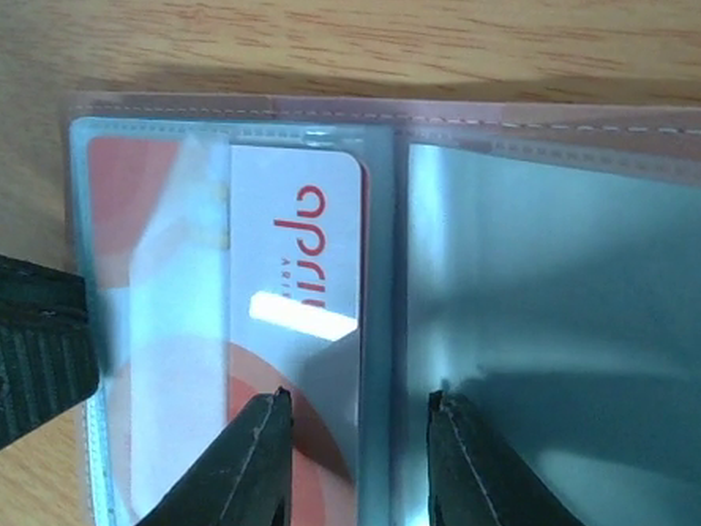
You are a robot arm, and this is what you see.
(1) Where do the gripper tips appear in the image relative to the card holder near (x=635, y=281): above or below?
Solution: Below.
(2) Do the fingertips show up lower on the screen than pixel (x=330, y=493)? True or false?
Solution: False.
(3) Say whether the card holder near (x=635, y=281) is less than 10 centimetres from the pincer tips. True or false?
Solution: True.
